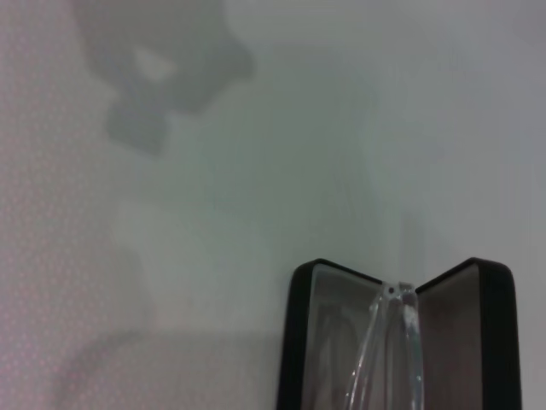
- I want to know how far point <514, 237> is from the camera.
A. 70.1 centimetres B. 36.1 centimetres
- B
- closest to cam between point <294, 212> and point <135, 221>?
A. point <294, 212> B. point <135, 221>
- B
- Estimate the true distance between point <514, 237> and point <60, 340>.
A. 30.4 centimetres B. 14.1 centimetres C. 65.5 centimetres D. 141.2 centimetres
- A
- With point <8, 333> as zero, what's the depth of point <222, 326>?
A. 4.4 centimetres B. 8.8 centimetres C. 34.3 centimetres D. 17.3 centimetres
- A
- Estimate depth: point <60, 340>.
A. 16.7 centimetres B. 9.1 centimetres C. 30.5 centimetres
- A
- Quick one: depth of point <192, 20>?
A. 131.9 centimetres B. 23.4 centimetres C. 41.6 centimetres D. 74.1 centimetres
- B
